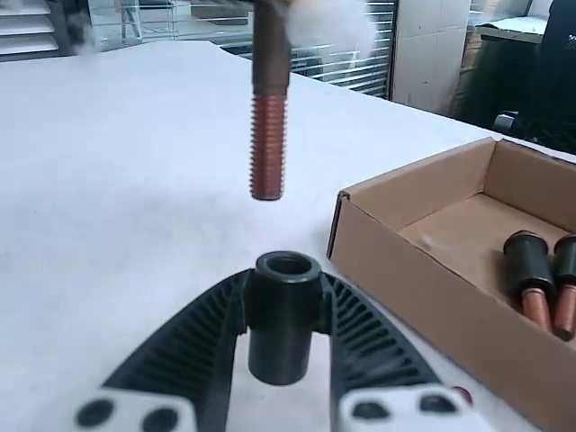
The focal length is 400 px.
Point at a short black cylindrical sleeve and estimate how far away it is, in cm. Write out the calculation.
Location: (282, 314)
Opposite edges: (283, 252), (283, 384)
Size in pixels = 384 − 252 = 132 px
Physical size ≈ 3.9 cm
Depth = focal length × physical size ÷ size in pixels = 400 × 3.9 ÷ 132 = 11.8 cm
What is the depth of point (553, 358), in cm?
13.2
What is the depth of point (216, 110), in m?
0.387
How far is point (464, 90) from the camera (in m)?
1.266
